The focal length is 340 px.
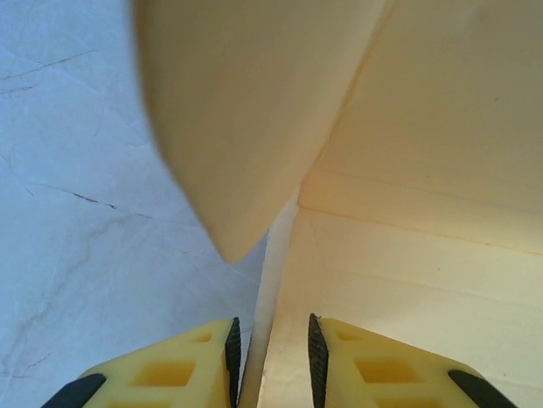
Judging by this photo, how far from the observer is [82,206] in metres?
0.132

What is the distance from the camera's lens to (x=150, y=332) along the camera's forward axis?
0.126 m

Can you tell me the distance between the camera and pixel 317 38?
13.9cm

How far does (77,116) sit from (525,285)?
0.610ft

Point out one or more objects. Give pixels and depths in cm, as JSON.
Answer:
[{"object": "box", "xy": [430, 171], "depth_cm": 13.5}]

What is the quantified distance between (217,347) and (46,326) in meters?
0.091

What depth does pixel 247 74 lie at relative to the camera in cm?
13.7

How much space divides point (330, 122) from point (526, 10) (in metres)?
0.097

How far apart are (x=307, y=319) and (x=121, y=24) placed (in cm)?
14.0

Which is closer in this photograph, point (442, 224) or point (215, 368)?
point (215, 368)

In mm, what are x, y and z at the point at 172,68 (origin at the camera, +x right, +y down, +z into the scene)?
(-39, -53, 135)

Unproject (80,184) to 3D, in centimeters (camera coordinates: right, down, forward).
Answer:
(-7.4, -0.8, 13.3)

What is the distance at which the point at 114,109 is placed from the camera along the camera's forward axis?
0.137 meters

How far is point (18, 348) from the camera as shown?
124 millimetres

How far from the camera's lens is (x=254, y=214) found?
13.1cm

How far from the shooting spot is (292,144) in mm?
134

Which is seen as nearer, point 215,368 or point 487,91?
point 215,368

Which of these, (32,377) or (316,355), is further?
(32,377)
